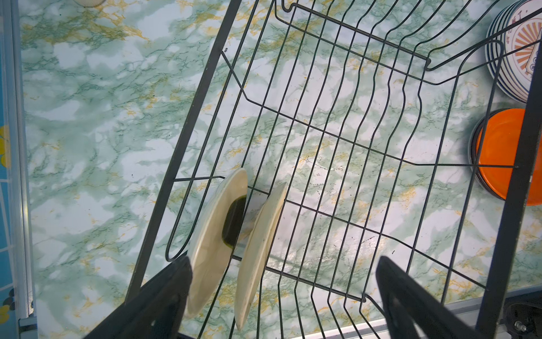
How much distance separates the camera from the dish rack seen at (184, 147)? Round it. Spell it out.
seventeen centimetres

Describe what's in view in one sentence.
A dark wire rack holding two pale plates stands on a green and white marble-patterned surface, with an orange dish and a stack of patterned dishes off to the right.

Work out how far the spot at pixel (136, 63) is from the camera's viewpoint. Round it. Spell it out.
thirty-one centimetres

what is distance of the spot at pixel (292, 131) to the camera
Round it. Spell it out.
thirty-two centimetres

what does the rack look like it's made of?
It looks like dark-coated metal wire.

